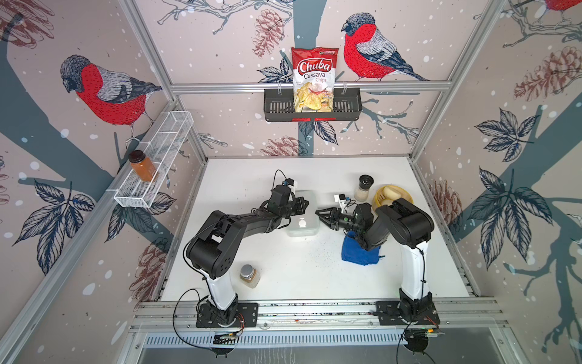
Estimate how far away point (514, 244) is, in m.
0.704
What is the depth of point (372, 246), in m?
0.775
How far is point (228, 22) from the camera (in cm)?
79.4
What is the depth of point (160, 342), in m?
0.705
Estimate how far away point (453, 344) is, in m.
0.701
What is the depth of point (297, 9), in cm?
77.1
